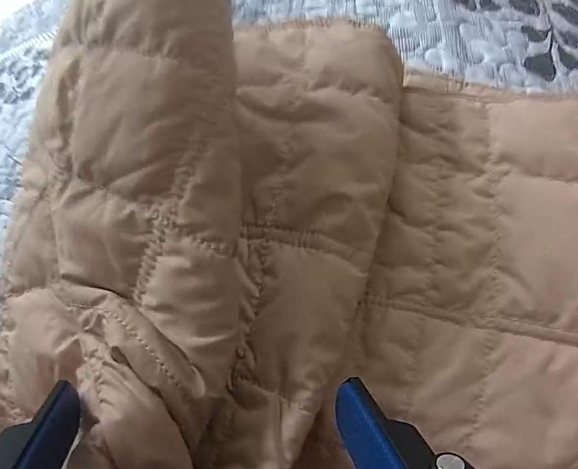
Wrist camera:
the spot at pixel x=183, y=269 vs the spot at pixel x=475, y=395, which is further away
the spot at pixel x=475, y=395
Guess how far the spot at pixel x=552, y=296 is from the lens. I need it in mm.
172 millimetres
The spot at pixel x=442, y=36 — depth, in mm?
245 millimetres
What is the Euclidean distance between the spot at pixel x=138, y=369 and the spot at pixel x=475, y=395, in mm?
150 millimetres
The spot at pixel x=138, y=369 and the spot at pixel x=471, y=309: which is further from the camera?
the spot at pixel x=471, y=309
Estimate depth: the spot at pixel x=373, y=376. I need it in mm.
181 millimetres
